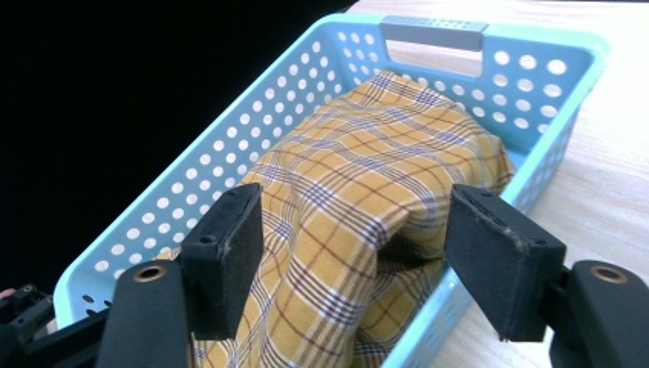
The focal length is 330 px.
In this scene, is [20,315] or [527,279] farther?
[20,315]

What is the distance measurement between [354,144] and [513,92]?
11.0 cm

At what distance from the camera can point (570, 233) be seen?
0.193 metres

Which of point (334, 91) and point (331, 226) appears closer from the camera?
point (331, 226)

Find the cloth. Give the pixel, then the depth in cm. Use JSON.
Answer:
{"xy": [360, 200], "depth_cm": 13.7}

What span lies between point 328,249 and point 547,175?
0.491 ft

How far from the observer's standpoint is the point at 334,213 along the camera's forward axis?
0.456 feet

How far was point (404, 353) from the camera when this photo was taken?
0.118 metres

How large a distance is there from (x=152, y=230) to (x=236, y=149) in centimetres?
9.0

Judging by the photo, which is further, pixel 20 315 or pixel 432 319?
pixel 20 315

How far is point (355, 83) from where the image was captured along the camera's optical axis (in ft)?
1.038

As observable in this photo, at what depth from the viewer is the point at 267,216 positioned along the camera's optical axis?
21.4 cm

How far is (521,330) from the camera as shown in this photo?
0.237 feet

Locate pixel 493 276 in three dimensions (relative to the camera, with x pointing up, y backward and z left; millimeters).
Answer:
(-22, -78, -40)

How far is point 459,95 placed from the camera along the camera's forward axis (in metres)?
0.240

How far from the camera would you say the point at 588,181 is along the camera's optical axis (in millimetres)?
205

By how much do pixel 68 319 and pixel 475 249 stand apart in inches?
9.26

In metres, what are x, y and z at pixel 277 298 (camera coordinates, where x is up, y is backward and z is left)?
(-0.047, -0.136, 0.019)
